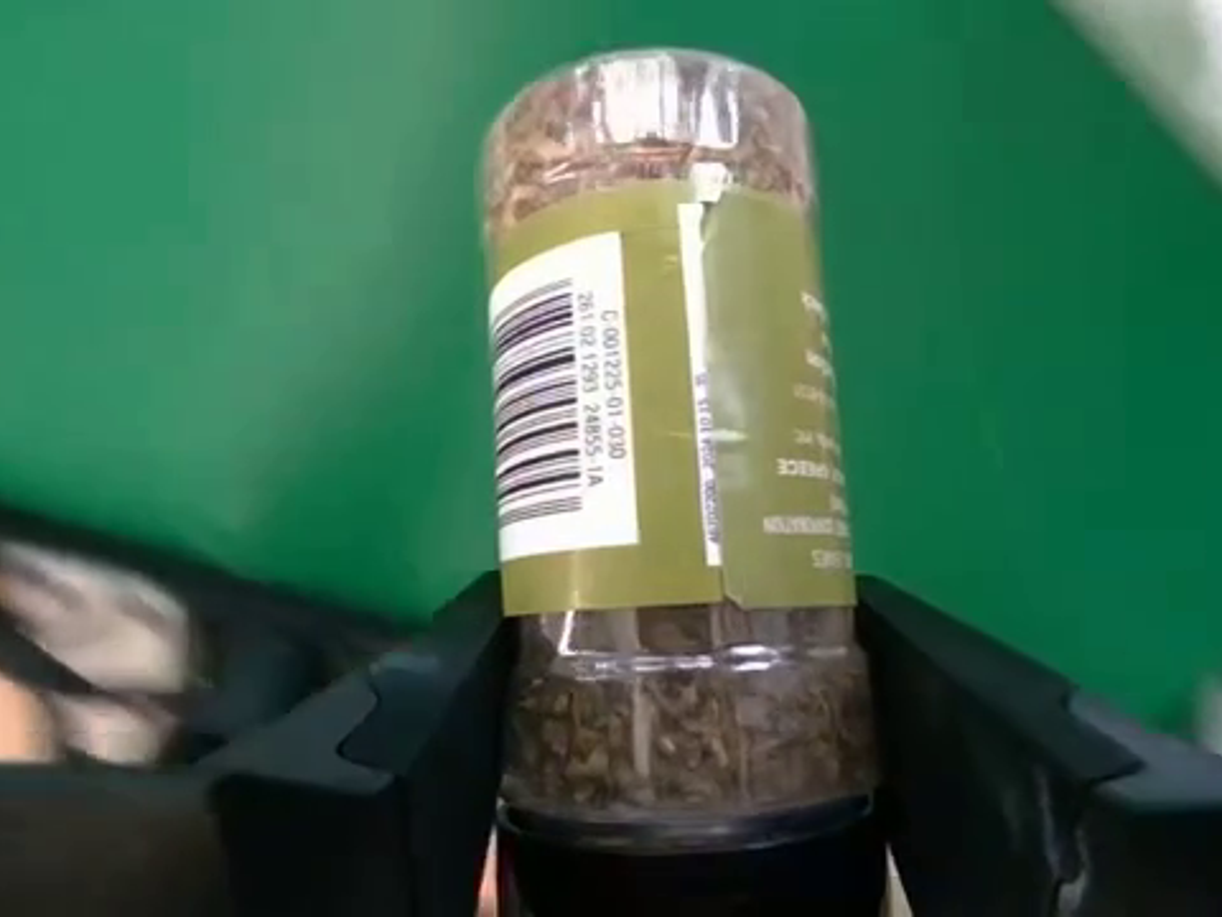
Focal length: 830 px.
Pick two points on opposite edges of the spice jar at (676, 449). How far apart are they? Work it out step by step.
Real size ~ 3.7 cm
Endpoints: (496, 456), (839, 444)
Apparent size = sqrt((839 - 496)**2 + (456 - 444)**2) = 343 px
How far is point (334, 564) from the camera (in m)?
0.31
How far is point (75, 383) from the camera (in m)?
0.27
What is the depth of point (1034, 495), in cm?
27.9
